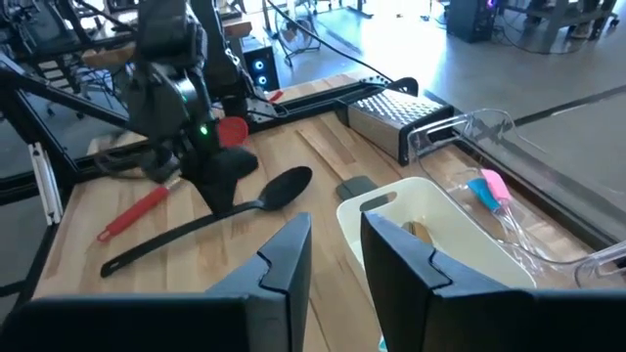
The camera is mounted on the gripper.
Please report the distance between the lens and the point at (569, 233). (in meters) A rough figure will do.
0.42

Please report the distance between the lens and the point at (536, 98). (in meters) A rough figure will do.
2.30

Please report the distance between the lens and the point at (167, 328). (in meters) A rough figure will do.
0.03

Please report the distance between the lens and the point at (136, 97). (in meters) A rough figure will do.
0.33

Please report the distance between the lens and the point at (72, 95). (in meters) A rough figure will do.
0.56

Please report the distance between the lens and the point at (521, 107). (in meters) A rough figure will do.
2.24

